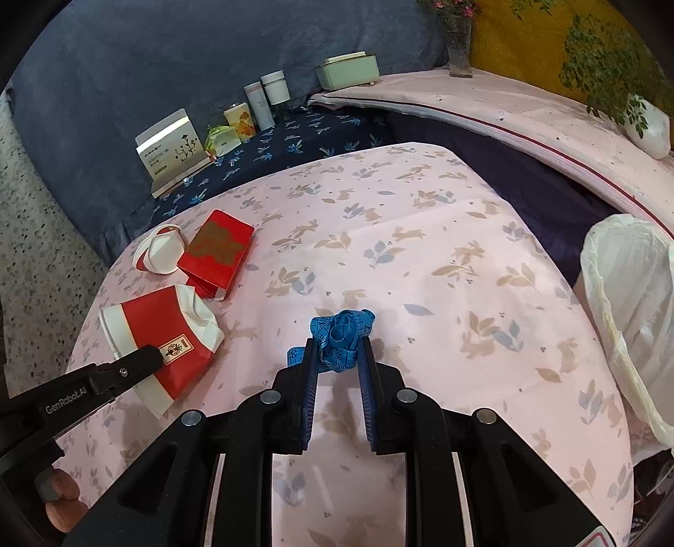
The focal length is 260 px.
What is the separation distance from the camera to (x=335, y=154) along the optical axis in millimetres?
654

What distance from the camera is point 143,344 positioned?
141mm

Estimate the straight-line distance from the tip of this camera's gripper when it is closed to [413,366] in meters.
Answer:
0.05

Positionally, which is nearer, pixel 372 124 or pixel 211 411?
pixel 211 411

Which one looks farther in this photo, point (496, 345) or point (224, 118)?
point (224, 118)

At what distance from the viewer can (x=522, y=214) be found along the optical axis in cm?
49.9

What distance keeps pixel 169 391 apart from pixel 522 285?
26.7 cm

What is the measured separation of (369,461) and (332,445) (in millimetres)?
24

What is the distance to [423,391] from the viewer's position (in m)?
0.14

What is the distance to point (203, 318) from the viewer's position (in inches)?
7.21

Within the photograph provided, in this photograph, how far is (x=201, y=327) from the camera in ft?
0.59

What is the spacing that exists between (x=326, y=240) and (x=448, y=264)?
116mm

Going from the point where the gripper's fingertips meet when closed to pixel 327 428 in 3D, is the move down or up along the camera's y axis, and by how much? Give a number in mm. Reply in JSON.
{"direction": "down", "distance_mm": 50}

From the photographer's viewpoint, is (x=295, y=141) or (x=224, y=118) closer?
(x=295, y=141)

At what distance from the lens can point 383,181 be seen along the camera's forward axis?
0.30m

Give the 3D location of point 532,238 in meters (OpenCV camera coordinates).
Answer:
(0.174, -0.041, 0.186)

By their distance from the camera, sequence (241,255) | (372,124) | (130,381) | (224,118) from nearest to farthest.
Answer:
(130,381)
(241,255)
(372,124)
(224,118)

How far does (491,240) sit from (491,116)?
28.9cm

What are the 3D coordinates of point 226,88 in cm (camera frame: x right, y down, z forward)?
(-38.8, -67.8, 65.7)

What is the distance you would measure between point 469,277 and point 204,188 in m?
0.61

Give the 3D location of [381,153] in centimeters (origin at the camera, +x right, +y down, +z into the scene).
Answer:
(6.5, -19.6, 35.6)

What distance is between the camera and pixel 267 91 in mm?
719

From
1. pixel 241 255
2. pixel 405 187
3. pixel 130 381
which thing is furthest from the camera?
pixel 405 187

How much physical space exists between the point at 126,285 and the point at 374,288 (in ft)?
1.31

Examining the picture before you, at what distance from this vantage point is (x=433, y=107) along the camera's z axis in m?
0.40

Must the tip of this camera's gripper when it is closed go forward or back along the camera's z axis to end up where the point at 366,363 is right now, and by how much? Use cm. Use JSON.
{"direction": "back", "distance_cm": 2.9}

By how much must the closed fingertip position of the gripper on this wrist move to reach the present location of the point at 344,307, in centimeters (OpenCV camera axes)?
(0.3, -1.9, 6.3)
